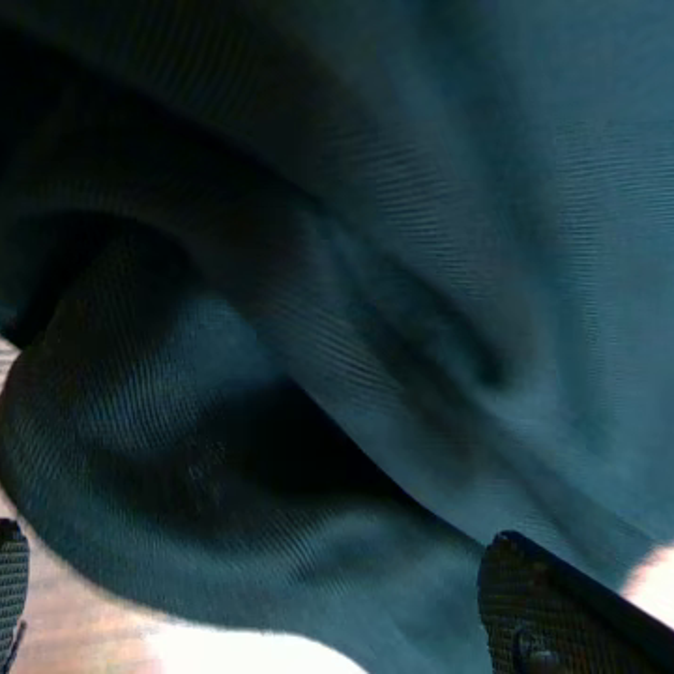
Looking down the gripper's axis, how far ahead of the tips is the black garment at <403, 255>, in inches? About 1.3 inches, forward only.
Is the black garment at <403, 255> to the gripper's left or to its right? Hmm, right.
